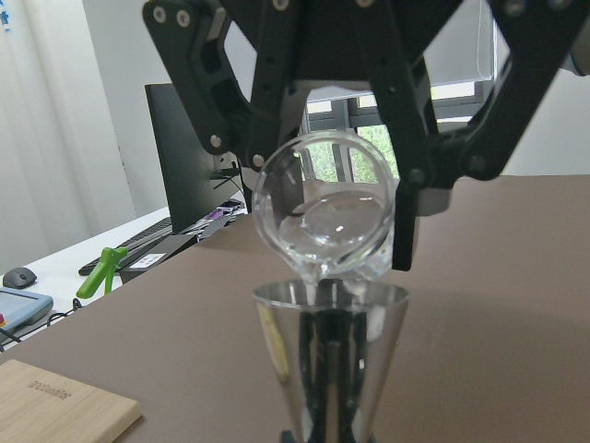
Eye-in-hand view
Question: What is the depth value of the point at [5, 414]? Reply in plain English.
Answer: Depth: 17.6 in.

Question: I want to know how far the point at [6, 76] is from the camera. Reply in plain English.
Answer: Depth: 89.6 in.

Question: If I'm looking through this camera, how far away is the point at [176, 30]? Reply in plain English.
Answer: Looks like 5.8 in.

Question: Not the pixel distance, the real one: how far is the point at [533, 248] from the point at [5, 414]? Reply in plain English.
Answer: Roughly 29.4 in in a straight line.

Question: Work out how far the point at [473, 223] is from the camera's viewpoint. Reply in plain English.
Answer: 33.0 in from the camera.

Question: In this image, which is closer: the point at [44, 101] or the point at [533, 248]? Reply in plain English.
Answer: The point at [533, 248], I think.

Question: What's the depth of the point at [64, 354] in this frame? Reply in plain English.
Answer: 22.8 in or so.

